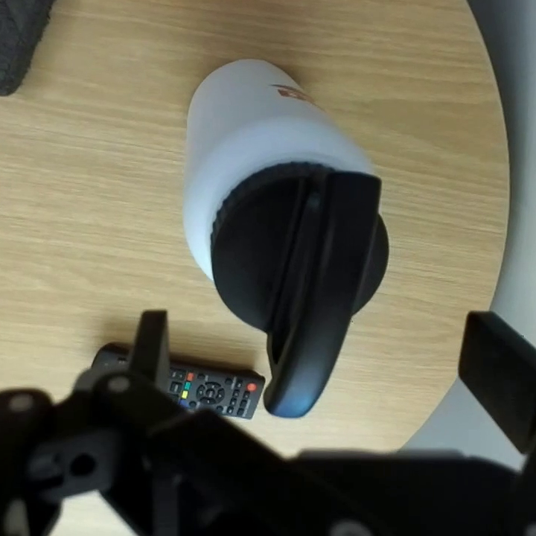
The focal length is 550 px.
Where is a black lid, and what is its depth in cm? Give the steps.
Location: (286, 218)
Edge pixels: (300, 163), (300, 415)
Apparent size = 415 - 163 = 252 px
True size ~ 9.1 cm
Distance = focal length * true size / apparent size = 550 * 9.1 / 252 = 19.9 cm
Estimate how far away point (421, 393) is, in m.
0.559
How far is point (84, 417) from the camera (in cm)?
11.2
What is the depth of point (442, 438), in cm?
60.2
